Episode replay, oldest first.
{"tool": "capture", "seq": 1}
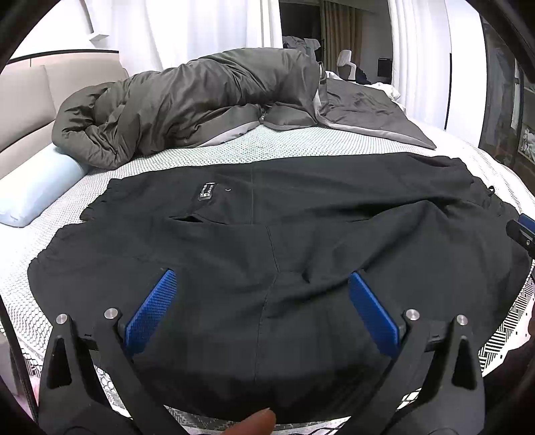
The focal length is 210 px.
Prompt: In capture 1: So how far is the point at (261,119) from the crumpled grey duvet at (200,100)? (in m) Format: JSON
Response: {"value_m": 0.239}

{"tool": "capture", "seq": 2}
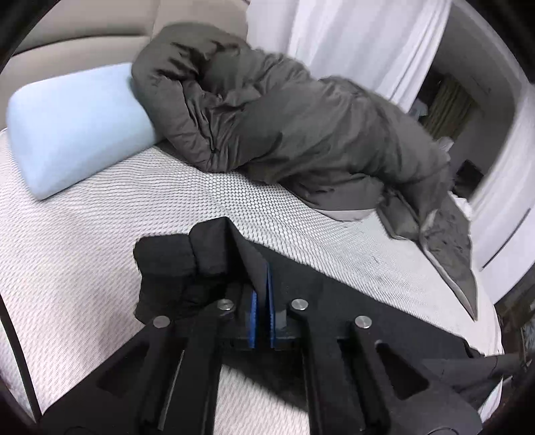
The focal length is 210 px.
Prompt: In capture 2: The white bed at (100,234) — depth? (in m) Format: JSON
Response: {"value_m": 0.238}

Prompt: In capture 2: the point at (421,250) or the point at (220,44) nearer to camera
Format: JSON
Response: {"value": "point at (220,44)"}

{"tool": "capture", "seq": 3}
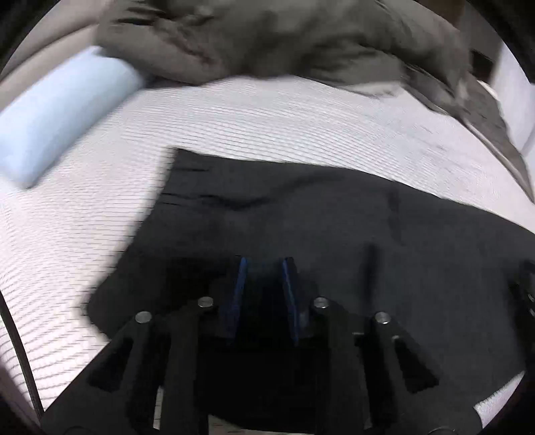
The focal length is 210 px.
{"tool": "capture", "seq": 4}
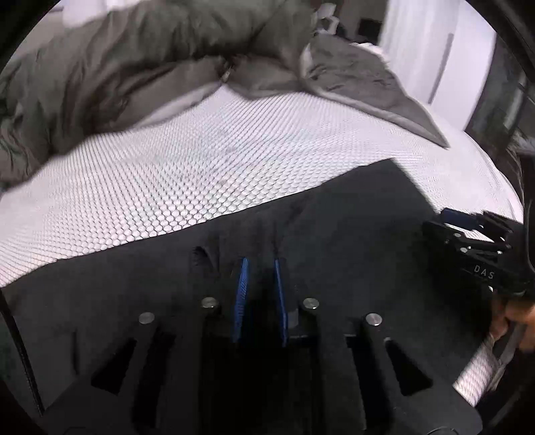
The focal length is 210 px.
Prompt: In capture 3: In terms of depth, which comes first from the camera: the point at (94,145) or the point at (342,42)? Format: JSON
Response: {"value": "point at (94,145)"}

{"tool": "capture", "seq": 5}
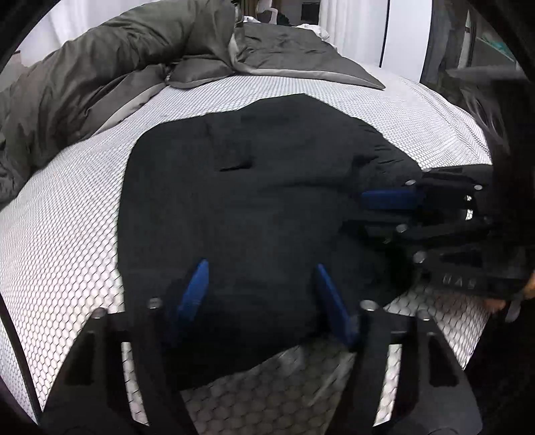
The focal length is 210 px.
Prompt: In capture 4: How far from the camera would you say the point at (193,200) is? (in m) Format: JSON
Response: {"value_m": 0.223}

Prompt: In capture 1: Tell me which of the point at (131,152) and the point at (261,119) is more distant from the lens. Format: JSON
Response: {"value": "point at (261,119)"}

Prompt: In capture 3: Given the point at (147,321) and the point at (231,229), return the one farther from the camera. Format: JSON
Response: {"value": "point at (231,229)"}

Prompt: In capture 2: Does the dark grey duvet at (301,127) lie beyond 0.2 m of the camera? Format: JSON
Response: {"value": true}

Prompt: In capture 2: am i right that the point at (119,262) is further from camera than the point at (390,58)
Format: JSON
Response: {"value": false}

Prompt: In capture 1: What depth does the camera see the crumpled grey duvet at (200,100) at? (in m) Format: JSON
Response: {"value_m": 0.615}

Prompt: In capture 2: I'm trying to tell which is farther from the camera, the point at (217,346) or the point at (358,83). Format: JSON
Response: {"value": "point at (358,83)"}

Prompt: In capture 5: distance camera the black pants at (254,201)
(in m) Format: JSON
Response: {"value_m": 0.158}

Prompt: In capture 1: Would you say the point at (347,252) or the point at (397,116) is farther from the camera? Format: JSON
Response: {"value": "point at (397,116)"}

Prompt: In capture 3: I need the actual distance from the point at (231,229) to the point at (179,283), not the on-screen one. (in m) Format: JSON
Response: {"value_m": 0.061}

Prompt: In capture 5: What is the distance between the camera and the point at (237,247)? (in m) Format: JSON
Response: {"value_m": 0.133}

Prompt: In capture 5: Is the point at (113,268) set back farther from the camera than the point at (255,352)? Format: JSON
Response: {"value": true}

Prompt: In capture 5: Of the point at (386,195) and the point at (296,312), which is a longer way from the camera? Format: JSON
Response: {"value": "point at (386,195)"}

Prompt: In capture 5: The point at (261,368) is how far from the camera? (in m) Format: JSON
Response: {"value_m": 0.090}

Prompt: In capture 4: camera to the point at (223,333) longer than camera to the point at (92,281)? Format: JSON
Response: {"value": false}

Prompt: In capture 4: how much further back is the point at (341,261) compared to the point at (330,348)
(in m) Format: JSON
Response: {"value_m": 0.101}

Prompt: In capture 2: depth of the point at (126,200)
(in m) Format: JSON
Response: {"value_m": 0.304}

